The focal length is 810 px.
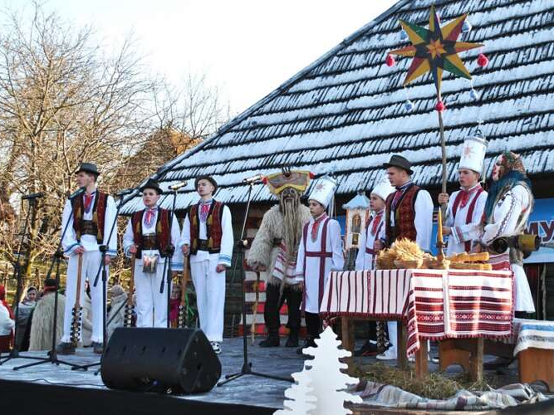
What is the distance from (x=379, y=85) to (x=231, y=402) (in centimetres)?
744

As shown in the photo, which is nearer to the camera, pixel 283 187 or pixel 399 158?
pixel 399 158

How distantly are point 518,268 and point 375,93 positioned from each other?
553cm

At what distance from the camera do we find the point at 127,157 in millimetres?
23051

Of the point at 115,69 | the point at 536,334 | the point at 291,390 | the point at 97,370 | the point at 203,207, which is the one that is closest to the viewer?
the point at 291,390

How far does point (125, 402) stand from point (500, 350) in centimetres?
285

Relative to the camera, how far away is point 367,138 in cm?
1090

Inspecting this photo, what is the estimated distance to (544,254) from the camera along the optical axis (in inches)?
353

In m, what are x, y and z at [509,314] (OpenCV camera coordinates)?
(1.68, 0.78, 5.82)

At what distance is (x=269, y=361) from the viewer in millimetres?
7793

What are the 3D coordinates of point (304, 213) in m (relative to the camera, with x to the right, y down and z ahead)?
(0.32, 0.07, 9.31)

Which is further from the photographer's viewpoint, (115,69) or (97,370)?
(115,69)

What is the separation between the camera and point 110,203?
865 cm

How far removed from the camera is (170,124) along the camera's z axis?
3047 cm

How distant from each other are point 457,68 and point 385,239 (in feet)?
5.42

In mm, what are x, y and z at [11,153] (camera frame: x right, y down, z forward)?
(-6910, -1415, 21063)

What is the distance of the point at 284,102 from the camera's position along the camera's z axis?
42.6ft

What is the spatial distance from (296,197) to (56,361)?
3.34 meters

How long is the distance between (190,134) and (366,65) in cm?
2078

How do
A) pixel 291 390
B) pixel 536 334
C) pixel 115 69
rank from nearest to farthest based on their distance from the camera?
pixel 291 390
pixel 536 334
pixel 115 69

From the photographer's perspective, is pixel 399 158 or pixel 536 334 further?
pixel 399 158

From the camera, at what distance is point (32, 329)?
10.1 meters

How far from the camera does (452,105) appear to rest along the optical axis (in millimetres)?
10412
